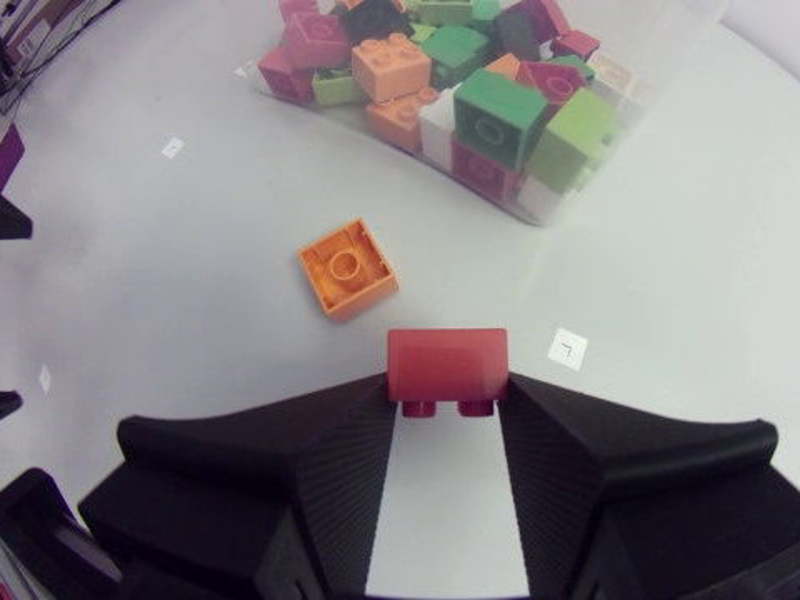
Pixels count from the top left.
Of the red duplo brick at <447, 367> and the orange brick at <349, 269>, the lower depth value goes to the red duplo brick.
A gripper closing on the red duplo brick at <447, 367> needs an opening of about 1.9 cm.
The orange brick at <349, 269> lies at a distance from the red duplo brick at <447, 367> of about 8.2 cm.
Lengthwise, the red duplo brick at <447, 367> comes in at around 3.0 cm.
